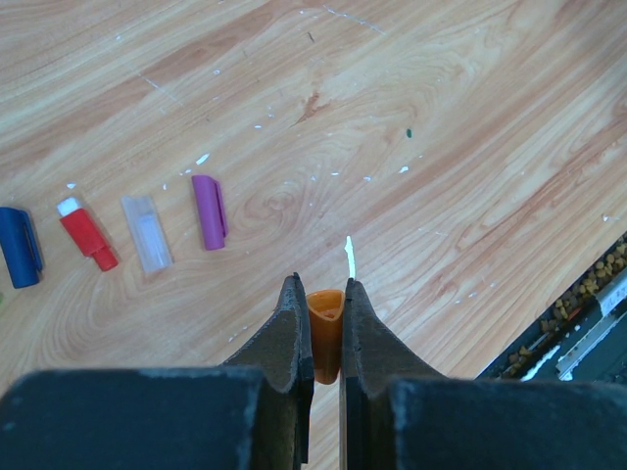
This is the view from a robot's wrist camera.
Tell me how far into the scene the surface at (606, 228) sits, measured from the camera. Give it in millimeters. 303
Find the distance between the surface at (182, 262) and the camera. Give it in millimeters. 240
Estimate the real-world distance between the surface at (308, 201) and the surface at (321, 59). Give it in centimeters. 9.3
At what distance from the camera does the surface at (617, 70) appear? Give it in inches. 12.6
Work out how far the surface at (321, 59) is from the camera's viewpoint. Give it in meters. 0.271
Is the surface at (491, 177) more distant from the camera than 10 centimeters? Yes
